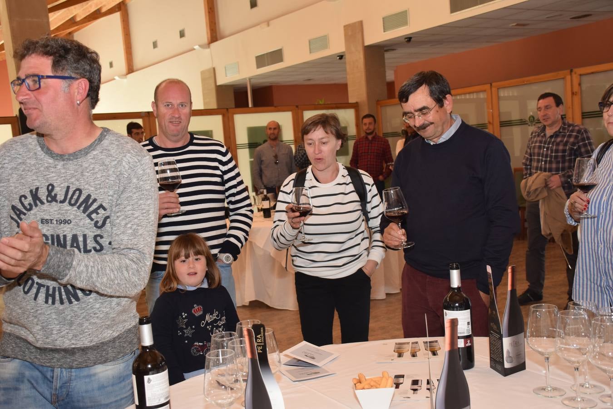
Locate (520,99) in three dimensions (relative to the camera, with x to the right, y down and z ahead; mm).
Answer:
(3538, -1730, 9203)

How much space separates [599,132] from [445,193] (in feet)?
22.4

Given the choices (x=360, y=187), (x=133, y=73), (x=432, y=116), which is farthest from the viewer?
(x=133, y=73)

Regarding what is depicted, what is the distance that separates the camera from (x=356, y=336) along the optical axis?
9.70 feet

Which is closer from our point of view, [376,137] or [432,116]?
[432,116]

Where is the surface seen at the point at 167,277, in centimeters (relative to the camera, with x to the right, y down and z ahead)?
(-66, 35, 266)

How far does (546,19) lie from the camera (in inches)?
387

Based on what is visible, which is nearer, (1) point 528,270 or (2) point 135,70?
(1) point 528,270

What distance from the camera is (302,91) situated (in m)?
16.6

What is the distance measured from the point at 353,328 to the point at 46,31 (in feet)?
24.7

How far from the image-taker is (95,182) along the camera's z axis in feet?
5.61

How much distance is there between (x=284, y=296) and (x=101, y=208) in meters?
4.19

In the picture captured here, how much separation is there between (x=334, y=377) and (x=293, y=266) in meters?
1.22

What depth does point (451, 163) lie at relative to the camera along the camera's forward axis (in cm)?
249

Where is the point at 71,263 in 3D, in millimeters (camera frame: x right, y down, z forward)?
(-636, 161, 1511)

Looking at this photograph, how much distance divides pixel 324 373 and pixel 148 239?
73cm

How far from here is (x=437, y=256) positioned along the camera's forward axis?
8.20 ft

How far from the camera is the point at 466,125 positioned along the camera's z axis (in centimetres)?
256

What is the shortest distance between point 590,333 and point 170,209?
1718mm

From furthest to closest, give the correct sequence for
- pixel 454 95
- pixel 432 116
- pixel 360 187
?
pixel 454 95
pixel 360 187
pixel 432 116

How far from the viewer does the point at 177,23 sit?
51.4 ft

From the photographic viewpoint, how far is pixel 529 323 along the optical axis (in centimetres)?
158

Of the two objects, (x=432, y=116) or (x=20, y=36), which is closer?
(x=432, y=116)
